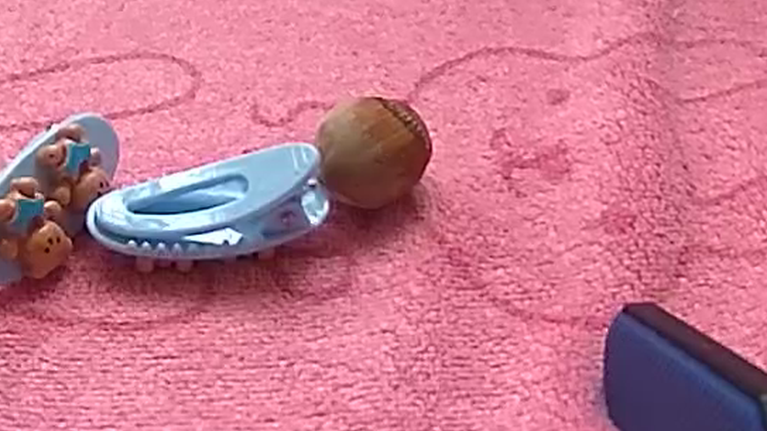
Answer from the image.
If you removed whichever of the wooden bead at column 375, row 144 or the blue hair clip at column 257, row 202 is further right in the image, which would remain?
[A] the wooden bead
[B] the blue hair clip
[B]

After rotating the photo 90 degrees clockwise, is the wooden bead at column 375, row 144 higher or lower than the blue hair clip?
[A] lower
[B] higher
[A]

